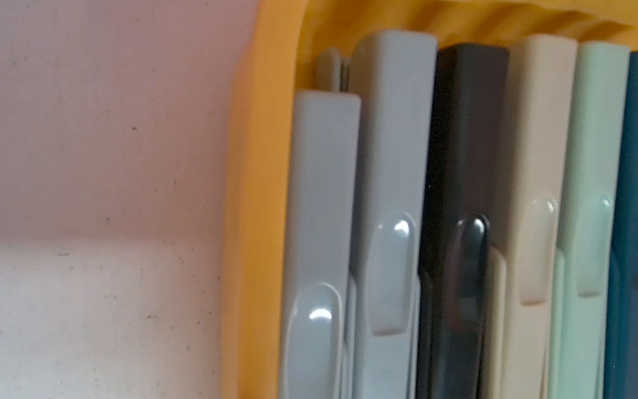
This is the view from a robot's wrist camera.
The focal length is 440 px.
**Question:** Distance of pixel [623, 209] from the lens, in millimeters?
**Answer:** Estimated at 178mm.

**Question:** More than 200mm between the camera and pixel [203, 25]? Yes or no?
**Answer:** No

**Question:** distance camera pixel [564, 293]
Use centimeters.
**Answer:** Close to 17.2cm.

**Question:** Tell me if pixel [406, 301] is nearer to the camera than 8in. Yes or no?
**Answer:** Yes

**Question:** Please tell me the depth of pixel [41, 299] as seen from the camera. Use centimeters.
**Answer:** Maybe 11.7cm.

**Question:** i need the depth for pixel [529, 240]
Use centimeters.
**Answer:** Pixel [529, 240] sits about 16.1cm away.

